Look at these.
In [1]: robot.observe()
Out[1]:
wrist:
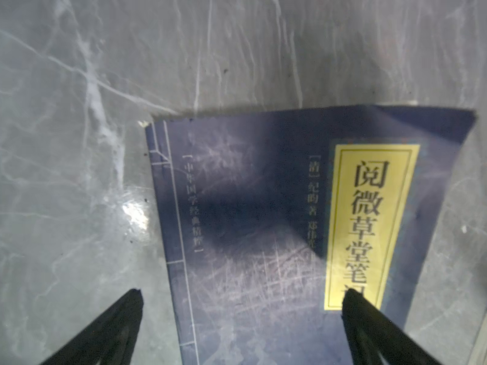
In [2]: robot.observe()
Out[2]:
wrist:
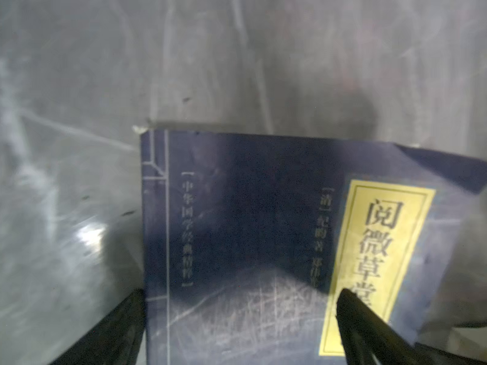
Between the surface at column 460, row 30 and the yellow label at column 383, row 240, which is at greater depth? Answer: The surface at column 460, row 30.
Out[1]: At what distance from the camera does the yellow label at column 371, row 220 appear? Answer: 10.3 centimeters.
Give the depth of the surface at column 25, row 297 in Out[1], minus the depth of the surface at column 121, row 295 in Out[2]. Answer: 2.4 centimeters.
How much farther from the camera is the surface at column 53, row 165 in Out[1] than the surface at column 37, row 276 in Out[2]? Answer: 2.5 centimeters.
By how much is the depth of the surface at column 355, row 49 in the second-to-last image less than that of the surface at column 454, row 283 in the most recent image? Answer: 3.0 centimeters.
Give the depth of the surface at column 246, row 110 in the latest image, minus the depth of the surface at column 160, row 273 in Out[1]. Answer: -2.9 centimeters.
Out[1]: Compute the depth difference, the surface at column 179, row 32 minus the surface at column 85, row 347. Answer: 4.0 centimeters.
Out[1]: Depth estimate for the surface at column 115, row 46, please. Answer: 10.0 centimeters.
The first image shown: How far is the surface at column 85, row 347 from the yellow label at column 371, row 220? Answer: 12.4 centimeters.
